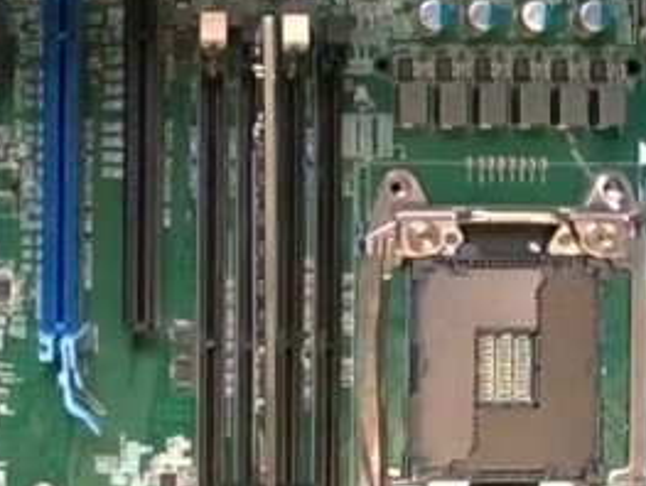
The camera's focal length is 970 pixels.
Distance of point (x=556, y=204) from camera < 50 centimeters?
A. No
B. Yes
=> B
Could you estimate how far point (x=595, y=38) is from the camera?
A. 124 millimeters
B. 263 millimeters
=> B
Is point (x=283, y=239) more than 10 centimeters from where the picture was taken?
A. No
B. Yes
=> B
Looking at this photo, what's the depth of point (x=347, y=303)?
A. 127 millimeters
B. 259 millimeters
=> B
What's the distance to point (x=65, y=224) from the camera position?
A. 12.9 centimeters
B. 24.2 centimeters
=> B
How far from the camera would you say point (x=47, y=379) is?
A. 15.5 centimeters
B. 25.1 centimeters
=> B
